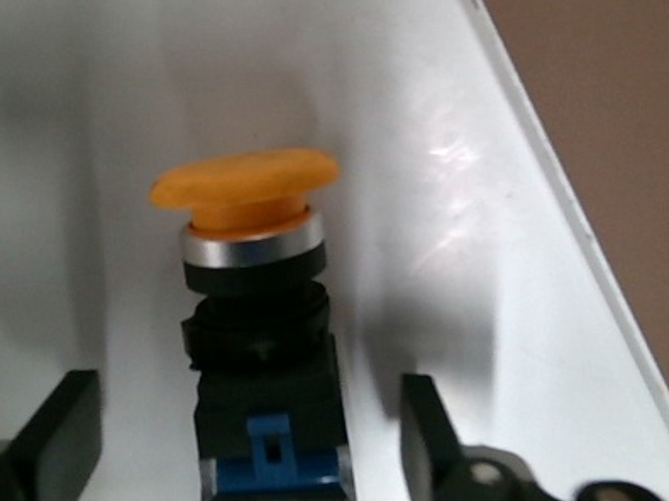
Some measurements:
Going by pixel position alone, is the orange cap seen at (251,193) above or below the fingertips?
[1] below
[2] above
2
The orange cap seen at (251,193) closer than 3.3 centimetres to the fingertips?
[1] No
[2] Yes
1
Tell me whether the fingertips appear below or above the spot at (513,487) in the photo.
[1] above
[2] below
1
